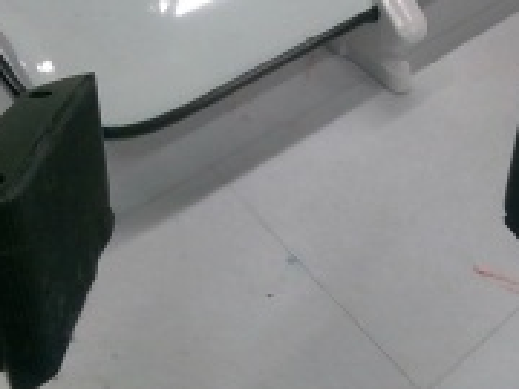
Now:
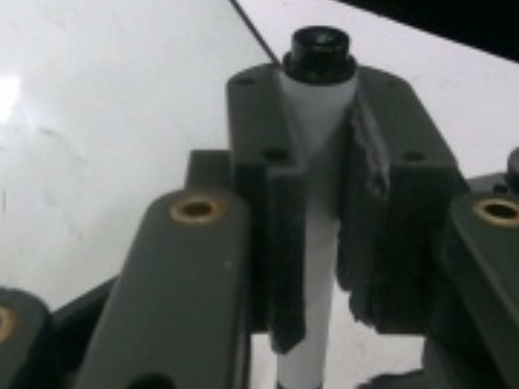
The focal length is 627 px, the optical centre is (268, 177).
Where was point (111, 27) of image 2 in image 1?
out of view
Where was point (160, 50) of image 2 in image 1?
out of view
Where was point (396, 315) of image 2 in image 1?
on the gripper
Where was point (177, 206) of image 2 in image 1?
on the gripper
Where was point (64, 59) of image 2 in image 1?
out of view
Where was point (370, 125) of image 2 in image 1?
on the gripper
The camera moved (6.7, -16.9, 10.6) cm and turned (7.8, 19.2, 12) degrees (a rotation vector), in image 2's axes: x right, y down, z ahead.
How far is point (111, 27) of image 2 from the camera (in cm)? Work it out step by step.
In image 1: out of view, so can't triangulate
Estimated depth: about 22.4 cm
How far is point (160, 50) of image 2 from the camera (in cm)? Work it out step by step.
In image 1: out of view, so can't triangulate
Estimated depth: about 23.5 cm
